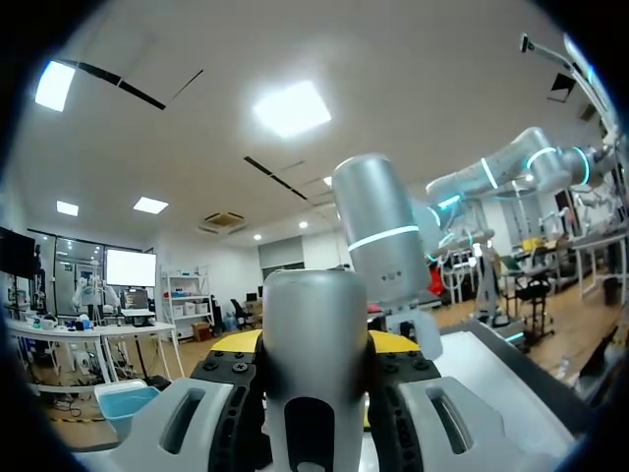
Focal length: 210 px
The range from the camera to the surface at x=436, y=224 is 0.31 m.
The distance between the lens and the surface at x=478, y=125 is 1.87 m.
As the crow flies, the surface at x=173, y=174 to the surface at x=237, y=141 is 1.12 m.
Subtracting the depth of the surface at x=428, y=246 from that of the surface at x=173, y=174 gives 1.92 m.
Looking through the camera, the surface at x=256, y=146 is about 2.20 m away.
